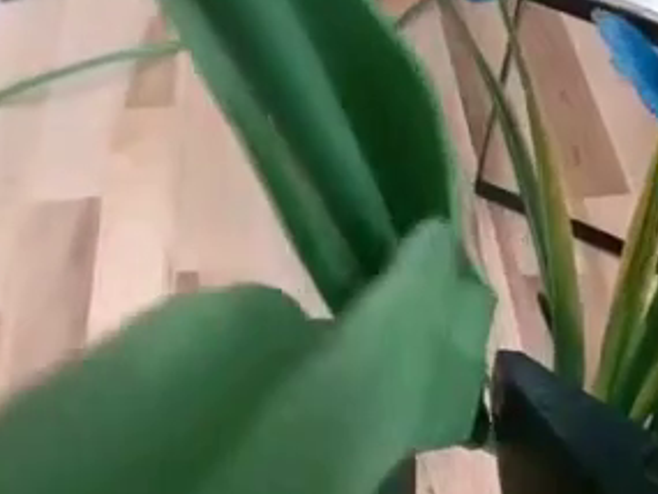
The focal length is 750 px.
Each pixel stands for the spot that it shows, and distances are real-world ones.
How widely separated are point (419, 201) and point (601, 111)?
433 millimetres

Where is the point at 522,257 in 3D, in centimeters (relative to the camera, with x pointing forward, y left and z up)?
(41.0, -10.9, -0.6)

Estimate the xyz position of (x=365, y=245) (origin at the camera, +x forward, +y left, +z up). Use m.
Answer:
(0.082, -0.004, 0.000)

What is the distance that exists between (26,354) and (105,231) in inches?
3.12

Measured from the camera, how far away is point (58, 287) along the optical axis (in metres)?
0.406

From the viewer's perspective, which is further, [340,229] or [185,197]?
[185,197]

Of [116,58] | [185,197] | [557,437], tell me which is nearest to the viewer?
[557,437]

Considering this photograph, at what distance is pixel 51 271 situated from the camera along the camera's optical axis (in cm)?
41.2

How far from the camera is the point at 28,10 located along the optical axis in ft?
1.765

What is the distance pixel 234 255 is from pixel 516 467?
0.339m

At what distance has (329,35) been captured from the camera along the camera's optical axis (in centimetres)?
7.8

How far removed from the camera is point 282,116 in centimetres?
7.7

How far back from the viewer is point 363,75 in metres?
0.081

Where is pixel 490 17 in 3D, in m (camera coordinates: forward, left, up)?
(0.529, -0.117, 0.166)

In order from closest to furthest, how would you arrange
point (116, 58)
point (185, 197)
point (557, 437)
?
point (557, 437), point (185, 197), point (116, 58)

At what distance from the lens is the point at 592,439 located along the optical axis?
0.073 metres

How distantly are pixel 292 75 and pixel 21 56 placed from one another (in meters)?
0.490

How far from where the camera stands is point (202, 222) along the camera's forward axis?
429 mm

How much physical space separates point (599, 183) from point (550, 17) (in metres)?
0.159

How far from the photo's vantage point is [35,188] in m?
0.445

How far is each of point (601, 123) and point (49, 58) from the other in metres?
0.365

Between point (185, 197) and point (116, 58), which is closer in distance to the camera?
point (185, 197)
